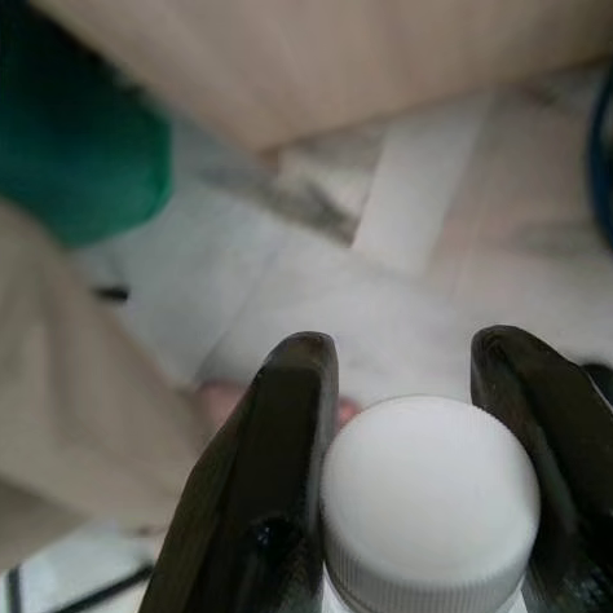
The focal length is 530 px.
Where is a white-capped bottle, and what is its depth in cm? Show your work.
Position in the image: (430, 498)
Edge pixels: (322, 508), (539, 508)
Apparent size = 539 - 322 = 217 px
Physical size ≈ 2.6 cm
Depth = focal length · physical size / apparent size = 530 · 2.6 / 217 = 6.4 cm
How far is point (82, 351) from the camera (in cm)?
33.1
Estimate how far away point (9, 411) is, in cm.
30.8
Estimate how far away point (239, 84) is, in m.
0.529
